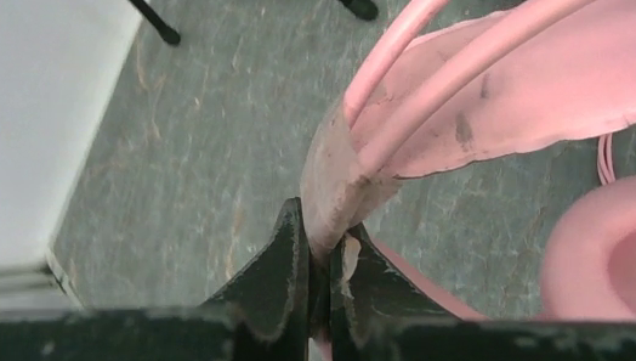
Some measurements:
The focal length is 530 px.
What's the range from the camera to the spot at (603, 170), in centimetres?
32.5 cm
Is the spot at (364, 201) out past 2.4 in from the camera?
Yep
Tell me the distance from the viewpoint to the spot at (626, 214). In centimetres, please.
20.8 cm
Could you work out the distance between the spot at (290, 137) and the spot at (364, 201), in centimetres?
38.3 cm
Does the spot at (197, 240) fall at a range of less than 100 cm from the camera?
Yep
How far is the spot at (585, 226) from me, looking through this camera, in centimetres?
21.0 cm
